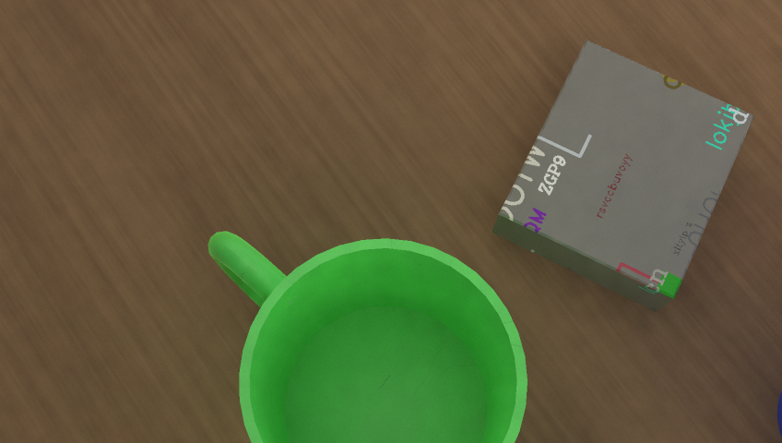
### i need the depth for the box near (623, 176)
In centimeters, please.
35.9

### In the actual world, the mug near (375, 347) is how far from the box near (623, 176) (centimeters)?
11.4

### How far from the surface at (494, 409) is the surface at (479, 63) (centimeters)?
15.0

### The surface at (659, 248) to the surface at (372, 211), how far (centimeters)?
11.3

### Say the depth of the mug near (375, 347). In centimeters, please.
36.5

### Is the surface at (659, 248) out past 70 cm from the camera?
no

